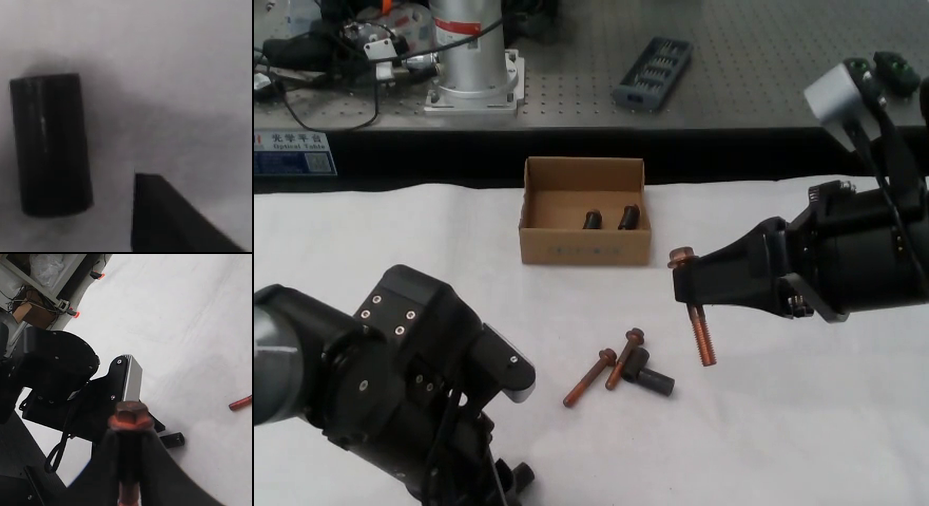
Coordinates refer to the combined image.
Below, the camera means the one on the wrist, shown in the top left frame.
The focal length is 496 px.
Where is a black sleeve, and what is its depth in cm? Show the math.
Location: (50, 144)
Endpoints: (45, 75), (58, 216)
Size in the image = √((58 − 45)² + (216 − 75)²) = 142 px
Real size ≈ 3.2 cm
Distance from the camera = focal length × real size / size in the image = 496 × 3.2 / 142 = 11.2 cm
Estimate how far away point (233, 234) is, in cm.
13.3
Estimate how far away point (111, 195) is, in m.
0.129
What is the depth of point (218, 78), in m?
0.132
